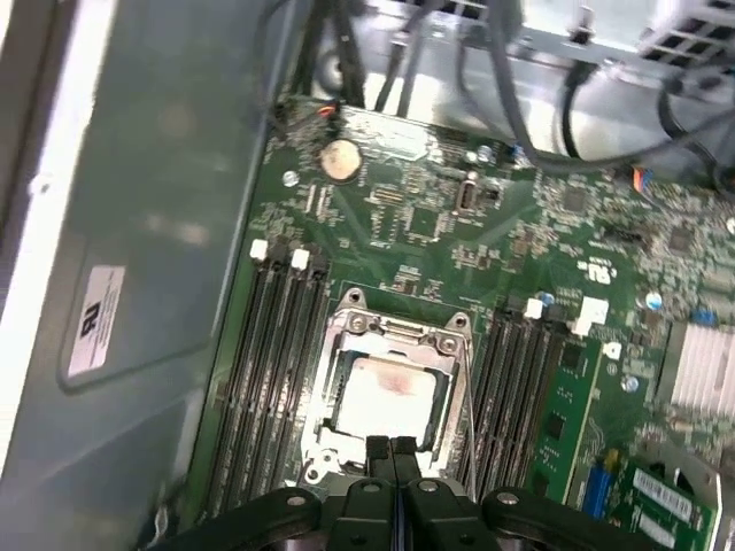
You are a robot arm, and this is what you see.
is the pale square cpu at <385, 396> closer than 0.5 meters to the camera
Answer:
Yes
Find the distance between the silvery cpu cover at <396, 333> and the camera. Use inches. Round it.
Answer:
Looks like 9 inches.
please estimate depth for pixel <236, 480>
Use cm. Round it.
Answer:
23 centimeters or so.
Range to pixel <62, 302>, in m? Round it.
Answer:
I'd estimate 0.11 meters.
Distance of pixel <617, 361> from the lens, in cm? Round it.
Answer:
About 23 centimeters.
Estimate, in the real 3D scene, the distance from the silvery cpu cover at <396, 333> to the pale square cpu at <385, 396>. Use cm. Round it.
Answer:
Close to 3 centimeters.
